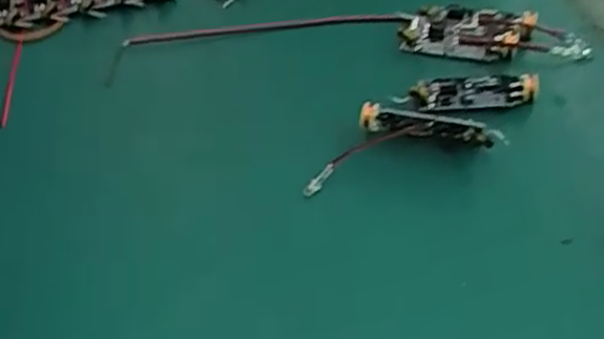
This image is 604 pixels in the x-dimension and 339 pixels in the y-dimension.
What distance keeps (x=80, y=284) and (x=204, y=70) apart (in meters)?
0.186

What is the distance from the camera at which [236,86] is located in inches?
13.32

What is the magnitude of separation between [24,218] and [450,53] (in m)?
0.237

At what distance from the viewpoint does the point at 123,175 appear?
15.27 inches

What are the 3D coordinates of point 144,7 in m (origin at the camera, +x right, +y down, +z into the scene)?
(-0.068, -0.070, 0.341)

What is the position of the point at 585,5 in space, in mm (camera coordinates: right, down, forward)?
(121, -70, 328)

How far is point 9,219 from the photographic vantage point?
41.4cm

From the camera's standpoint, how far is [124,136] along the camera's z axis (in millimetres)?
363

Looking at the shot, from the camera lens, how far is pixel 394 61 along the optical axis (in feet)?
1.030

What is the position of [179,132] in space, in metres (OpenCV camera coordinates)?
(-0.056, -0.017, 0.362)

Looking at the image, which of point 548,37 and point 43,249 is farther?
point 43,249

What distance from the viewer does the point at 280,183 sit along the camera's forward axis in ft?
1.306

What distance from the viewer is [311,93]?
0.336m

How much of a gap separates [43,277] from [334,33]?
0.230 m

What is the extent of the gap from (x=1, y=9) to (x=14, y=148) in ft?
0.217

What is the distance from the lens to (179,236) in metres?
0.433

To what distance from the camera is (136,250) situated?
439 millimetres

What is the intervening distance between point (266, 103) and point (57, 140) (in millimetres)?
99

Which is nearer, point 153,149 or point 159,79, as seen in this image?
point 159,79

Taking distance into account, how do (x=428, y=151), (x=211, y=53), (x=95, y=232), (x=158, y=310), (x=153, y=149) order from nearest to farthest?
(x=428, y=151), (x=211, y=53), (x=153, y=149), (x=95, y=232), (x=158, y=310)

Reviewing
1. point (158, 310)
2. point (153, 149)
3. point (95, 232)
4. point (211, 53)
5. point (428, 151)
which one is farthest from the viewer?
point (158, 310)

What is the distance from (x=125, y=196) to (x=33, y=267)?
0.081m

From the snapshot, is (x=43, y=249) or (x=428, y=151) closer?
(x=428, y=151)
